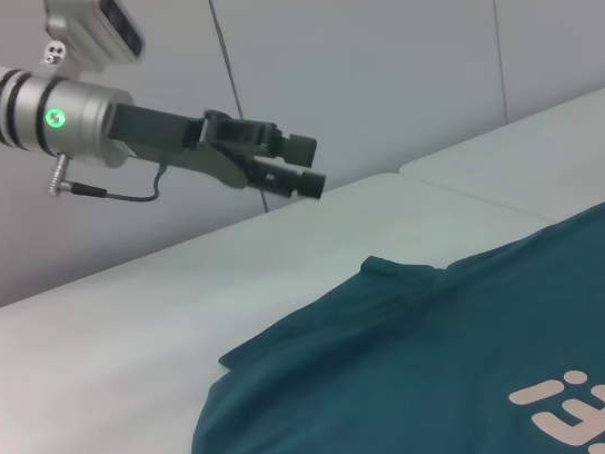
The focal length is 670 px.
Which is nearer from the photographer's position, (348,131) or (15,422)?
(15,422)

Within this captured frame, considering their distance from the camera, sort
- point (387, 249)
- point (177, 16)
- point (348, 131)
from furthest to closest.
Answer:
point (348, 131) → point (177, 16) → point (387, 249)

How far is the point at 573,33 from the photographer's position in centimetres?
100.6

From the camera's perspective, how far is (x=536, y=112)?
101.8 centimetres

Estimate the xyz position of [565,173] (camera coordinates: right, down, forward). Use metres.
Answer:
(0.297, -0.061, 0.756)

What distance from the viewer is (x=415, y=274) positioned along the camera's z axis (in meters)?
0.599

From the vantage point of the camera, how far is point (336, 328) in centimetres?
54.3

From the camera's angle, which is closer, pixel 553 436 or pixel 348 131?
pixel 553 436

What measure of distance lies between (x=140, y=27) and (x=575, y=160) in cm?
52.9

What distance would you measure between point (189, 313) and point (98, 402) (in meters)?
0.138

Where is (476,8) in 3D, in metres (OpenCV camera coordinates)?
(0.242, -0.303, 0.941)

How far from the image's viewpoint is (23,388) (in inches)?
23.38

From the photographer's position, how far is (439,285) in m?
0.570

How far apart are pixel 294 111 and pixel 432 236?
29.8 centimetres

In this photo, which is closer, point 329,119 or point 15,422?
point 15,422

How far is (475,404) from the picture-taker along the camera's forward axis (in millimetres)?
414

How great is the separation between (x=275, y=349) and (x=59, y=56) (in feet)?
0.865

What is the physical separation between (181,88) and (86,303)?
11.06 inches

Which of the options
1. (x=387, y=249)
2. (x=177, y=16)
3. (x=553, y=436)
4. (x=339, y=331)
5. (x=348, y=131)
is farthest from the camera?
(x=348, y=131)

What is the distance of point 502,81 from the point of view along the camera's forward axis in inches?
38.82

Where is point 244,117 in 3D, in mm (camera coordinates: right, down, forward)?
(-75, -141, 873)

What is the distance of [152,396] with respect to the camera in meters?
0.529

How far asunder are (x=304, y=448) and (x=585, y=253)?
305 millimetres
